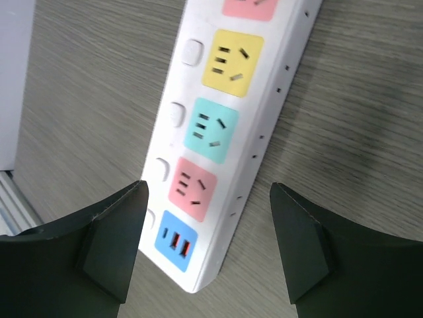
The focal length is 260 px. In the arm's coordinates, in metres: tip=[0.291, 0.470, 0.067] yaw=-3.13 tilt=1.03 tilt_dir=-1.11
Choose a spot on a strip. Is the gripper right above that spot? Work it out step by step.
Strip: at (218, 120)
Going straight down, the gripper lands at: (220, 187)
Error right in the image ≈ 0.001 m
Error up in the image ≈ 0.041 m
Image right, in the arm's axes = (cos(yaw), sin(yaw)) = (cos(-3.13), sin(-3.13)) = (-1.000, -0.012)
Image up, in the arm's axes = (-sin(yaw), cos(yaw)) = (0.012, -1.000)
Move = error right × image right + error up × image up = 0.001 × (-1.000, -0.012) + 0.041 × (0.012, -1.000) = (-0.001, -0.041) m
New position = tip + move = (0.291, 0.470) + (-0.001, -0.041) = (0.290, 0.429) m
Distance to move = √((-0.001)² + (-0.041)²) = 0.041 m
Lined up (within 0.02 m)? 0.041 ≥ 0.02, so no
